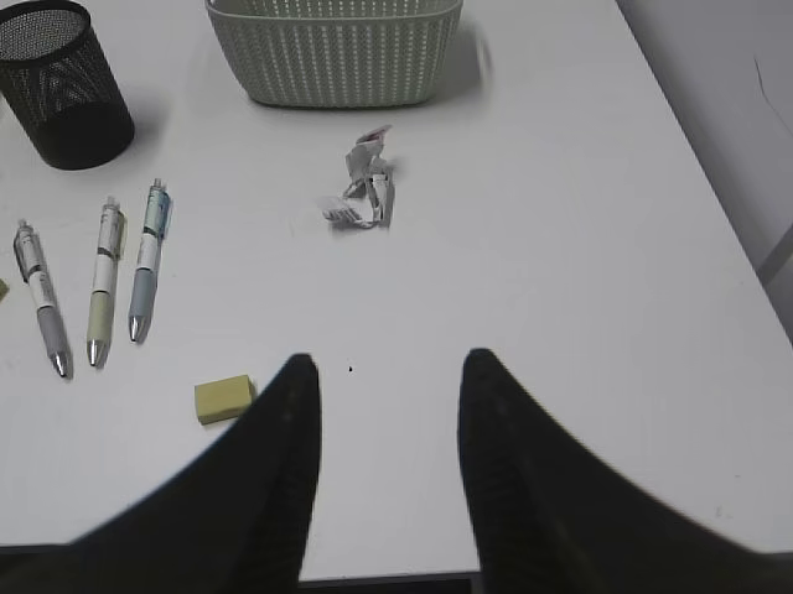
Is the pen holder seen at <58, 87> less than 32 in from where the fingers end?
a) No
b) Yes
b
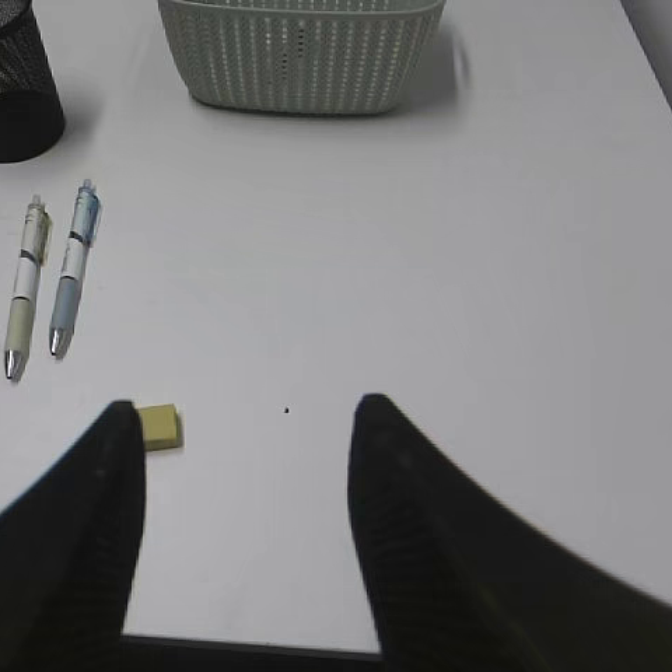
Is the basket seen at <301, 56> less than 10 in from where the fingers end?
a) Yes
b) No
b
